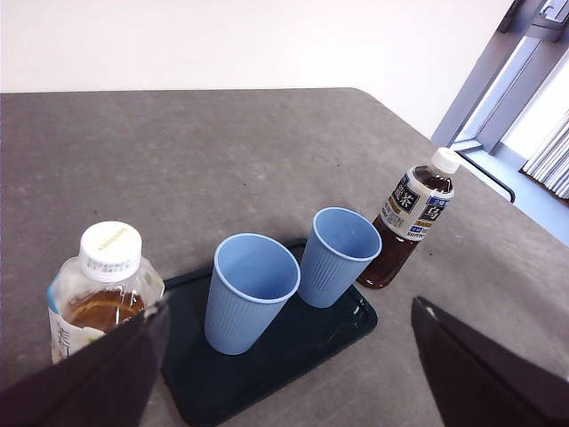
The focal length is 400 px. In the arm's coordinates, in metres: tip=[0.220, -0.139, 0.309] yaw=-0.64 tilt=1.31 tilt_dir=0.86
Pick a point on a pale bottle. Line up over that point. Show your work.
Pale bottle: pixel (103, 289)
Going straight down, the gripper lands: below the picture
Offset right in the picture ≈ -0.082 m
Offset up in the picture ≈ 0.073 m
Picture right, in the arm's axes = (cos(yaw), sin(yaw)) = (cos(-0.64), sin(-0.64)) = (0.802, -0.597)
Picture up, in the arm's axes = (-sin(yaw), cos(yaw)) = (0.597, 0.802)
Move = offset right × picture right + offset up × picture up = -0.082 × (0.802, -0.597) + 0.073 × (0.597, 0.802) = (-0.022, 0.107) m
New position = tip + move = (0.220, -0.139) + (-0.022, 0.107) = (0.198, -0.032) m
Length of the move = √((-0.022)² + 0.107²) = 0.109 m
Lined up to begin with (within 0.02 m)? 0.109 ≥ 0.02, so no
